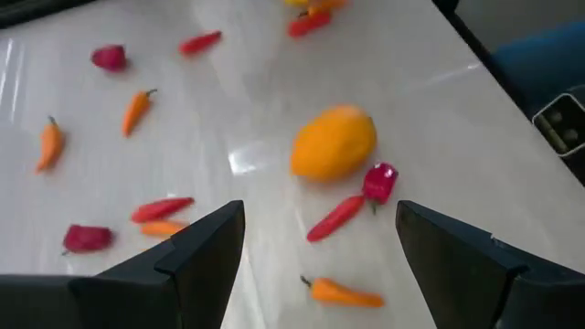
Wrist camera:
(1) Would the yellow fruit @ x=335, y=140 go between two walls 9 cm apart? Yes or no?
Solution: yes
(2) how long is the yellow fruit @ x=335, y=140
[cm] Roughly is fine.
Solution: 8 cm
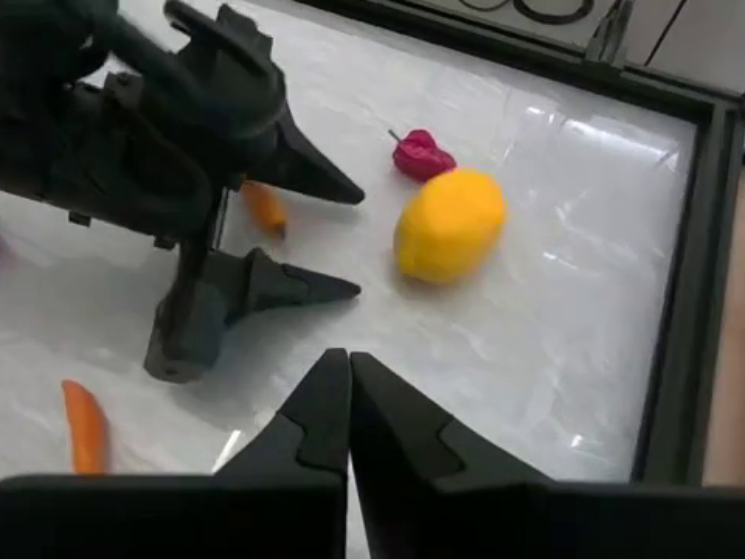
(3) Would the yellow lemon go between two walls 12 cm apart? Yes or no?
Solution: yes
